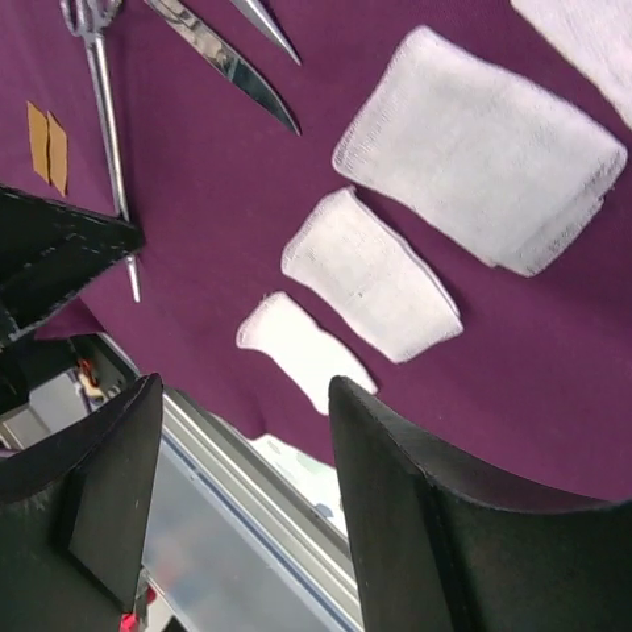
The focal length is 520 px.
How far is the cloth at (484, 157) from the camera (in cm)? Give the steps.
Actual span ~ 7.4 cm
Endpoints: (376, 89), (587, 221)
Apparent span = sqrt((587 - 376)**2 + (221 - 89)**2) = 249 px
Distance from the camera = focal length * actual span / apparent span = 520 * 7.4 / 249 = 15.5 cm
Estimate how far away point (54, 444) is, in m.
0.091
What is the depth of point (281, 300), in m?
0.253
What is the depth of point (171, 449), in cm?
46.6
